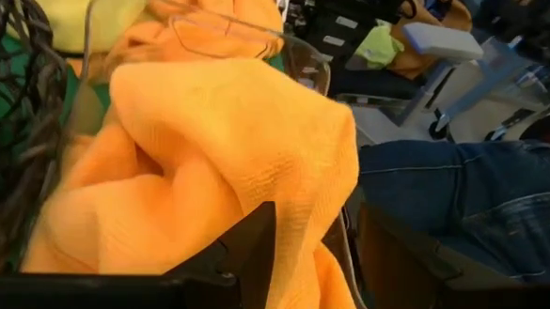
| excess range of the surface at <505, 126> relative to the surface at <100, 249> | 196.4 centimetres |
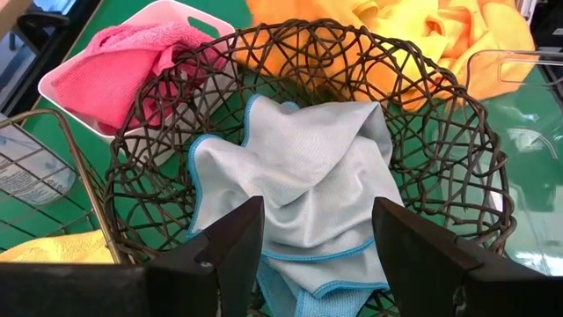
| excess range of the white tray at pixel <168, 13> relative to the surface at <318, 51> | 5.0 centimetres |
